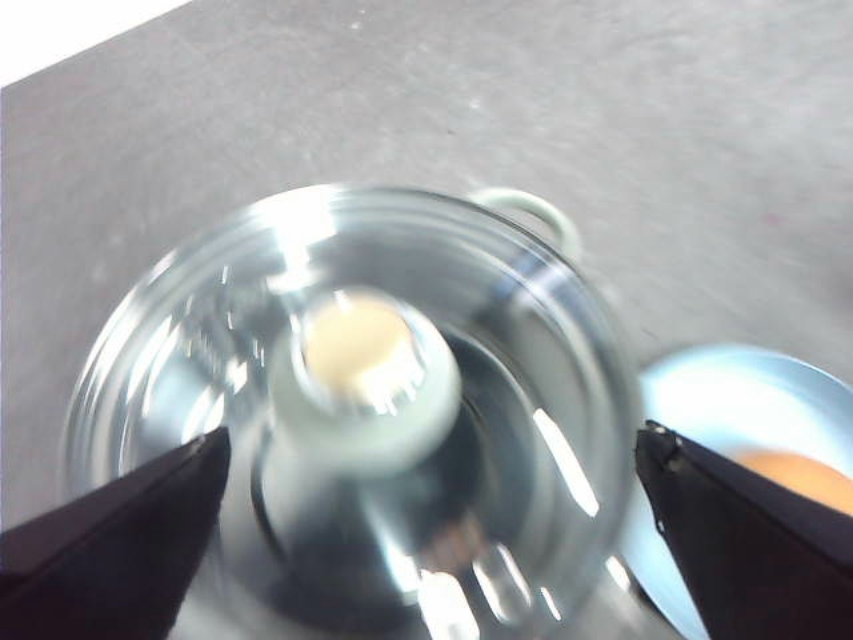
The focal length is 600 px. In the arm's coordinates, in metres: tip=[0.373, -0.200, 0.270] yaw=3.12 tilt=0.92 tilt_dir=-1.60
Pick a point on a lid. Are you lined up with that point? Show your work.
Lid: at (175, 347)
Spot straight below the gripper: (432, 602)
Offset right in the image ~ -0.119 m
Offset up in the image ~ 0.090 m
Image right, in the arm's axes = (cos(yaw), sin(yaw)) = (cos(3.12), sin(3.12)) = (-1.000, 0.022)
Image up, in the arm's axes = (-sin(yaw), cos(yaw)) = (-0.022, -1.000)
Move = offset right * image right + offset up * image up = -0.119 * (-1.000, 0.022) + 0.090 * (-0.022, -1.000) = (0.117, -0.093) m
Target = tip + move = (0.373, -0.200) + (0.117, -0.093) = (0.490, -0.293) m
Distance to move = sqrt(0.117**2 + (-0.093)**2) = 0.149 m
Lined up (within 0.02 m)? 0.149 >= 0.02, so no
